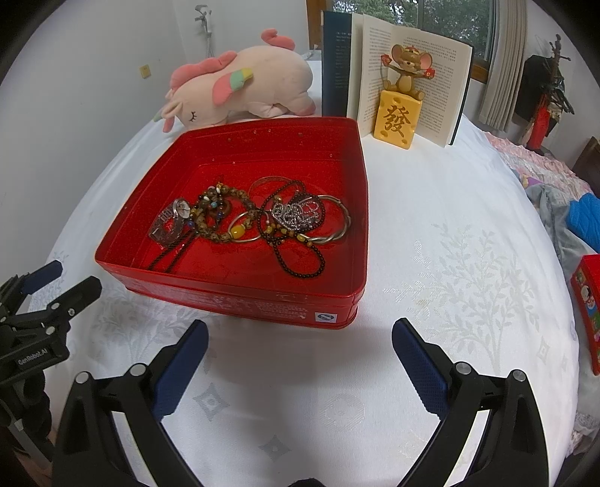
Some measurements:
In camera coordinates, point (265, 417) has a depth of 145 millimeters.
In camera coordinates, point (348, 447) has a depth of 125 millimeters.
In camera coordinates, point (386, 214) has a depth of 241 millimeters.
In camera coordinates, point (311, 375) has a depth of 161 millimeters.
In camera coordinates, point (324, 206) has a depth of 251 millimeters.
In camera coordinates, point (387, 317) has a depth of 180 millimeters.
